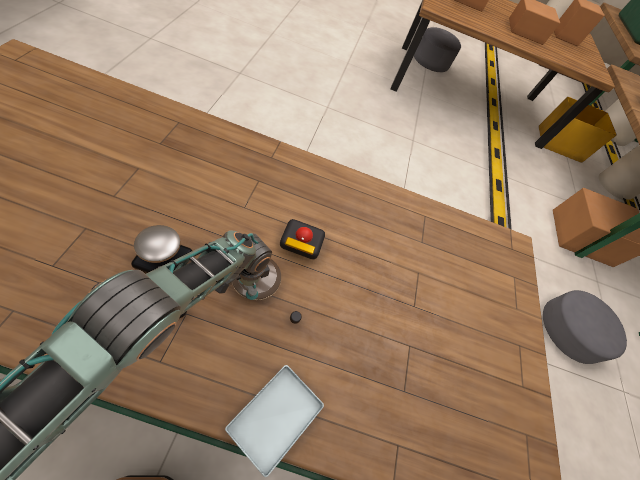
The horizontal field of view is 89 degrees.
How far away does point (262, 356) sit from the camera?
85.9 cm

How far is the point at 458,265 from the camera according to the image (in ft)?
3.841

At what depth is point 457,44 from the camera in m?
3.458

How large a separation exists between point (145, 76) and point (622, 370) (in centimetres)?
391.6

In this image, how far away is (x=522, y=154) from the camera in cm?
312.3

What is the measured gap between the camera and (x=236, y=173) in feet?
3.797

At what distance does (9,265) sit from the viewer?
2.735 ft

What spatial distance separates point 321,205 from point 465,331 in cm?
63.3

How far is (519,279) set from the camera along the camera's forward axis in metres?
1.202

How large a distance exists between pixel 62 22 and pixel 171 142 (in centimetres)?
251.6

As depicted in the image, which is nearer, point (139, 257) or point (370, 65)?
point (139, 257)

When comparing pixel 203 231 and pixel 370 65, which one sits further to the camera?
pixel 370 65

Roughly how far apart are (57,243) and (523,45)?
3357 mm

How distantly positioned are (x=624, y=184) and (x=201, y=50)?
401.2 centimetres

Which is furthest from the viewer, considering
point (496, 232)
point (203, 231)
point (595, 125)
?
point (595, 125)

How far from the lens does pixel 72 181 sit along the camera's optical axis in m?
0.996

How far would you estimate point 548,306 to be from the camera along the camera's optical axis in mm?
2166

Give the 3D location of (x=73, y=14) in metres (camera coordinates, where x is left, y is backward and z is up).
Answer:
(2.033, -2.682, 1.859)

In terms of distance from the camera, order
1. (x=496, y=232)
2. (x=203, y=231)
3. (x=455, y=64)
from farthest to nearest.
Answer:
(x=455, y=64)
(x=496, y=232)
(x=203, y=231)

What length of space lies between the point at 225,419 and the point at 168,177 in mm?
760

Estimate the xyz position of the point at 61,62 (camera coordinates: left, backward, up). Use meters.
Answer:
(0.988, -1.243, 0.678)

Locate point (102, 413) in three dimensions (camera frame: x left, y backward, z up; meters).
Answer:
(0.920, -1.376, -0.734)

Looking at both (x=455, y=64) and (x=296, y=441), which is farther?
(x=455, y=64)
